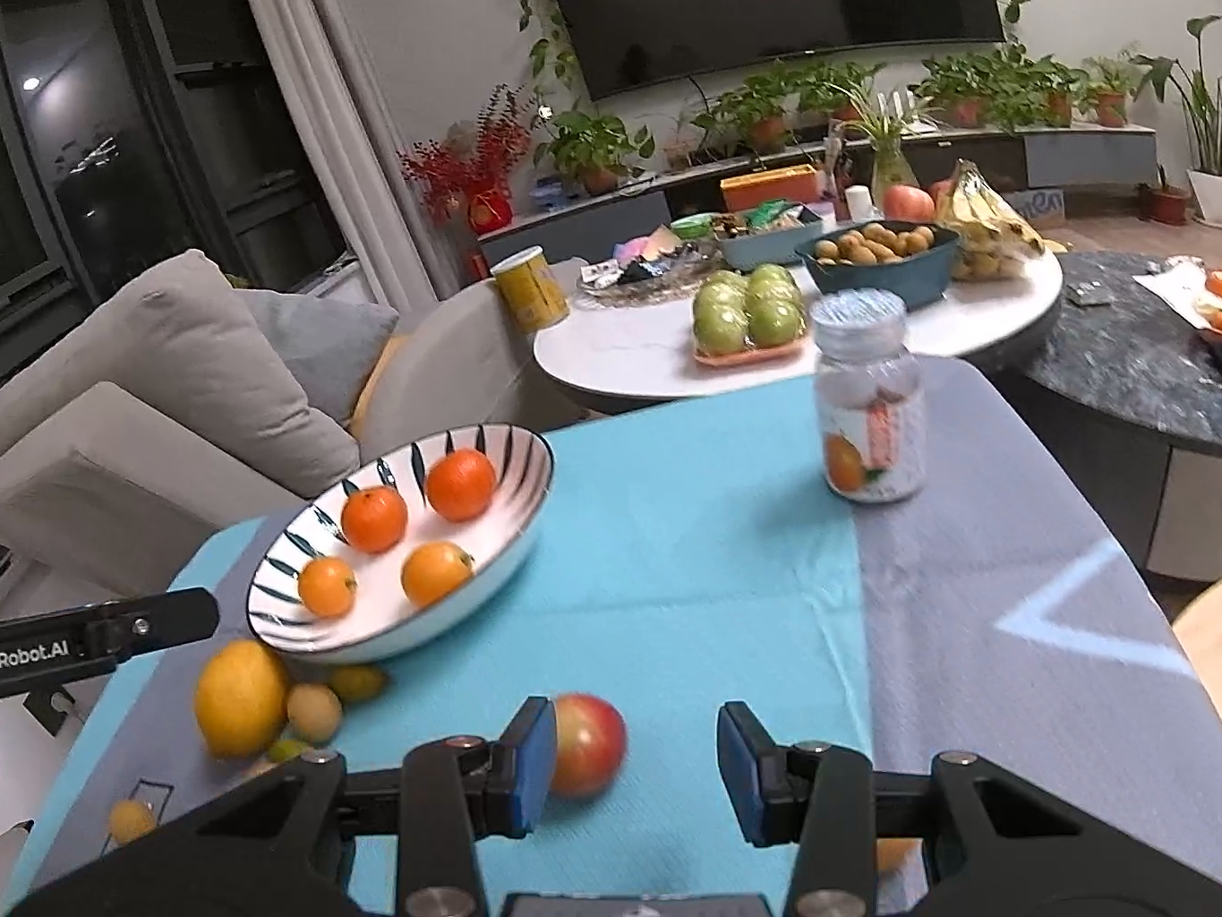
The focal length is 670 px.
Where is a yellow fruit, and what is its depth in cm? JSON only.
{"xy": [243, 684], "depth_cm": 25.4}
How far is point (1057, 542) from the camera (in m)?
0.23
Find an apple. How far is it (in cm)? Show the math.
Location: (591, 728)
Edge pixels: (587, 796), (590, 695)
Size in pixels = sqrt((590 - 587)^2 + (796 - 695)^2) = 101 px
Actual size ≈ 3.3 cm
Distance = focal length * actual size / size in pixels = 670 * 3.3 / 101 = 21.9 cm
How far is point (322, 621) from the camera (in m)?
0.32
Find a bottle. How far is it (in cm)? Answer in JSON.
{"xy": [869, 397], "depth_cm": 25.0}
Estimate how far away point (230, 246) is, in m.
1.50
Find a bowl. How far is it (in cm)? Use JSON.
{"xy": [919, 279], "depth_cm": 64.6}
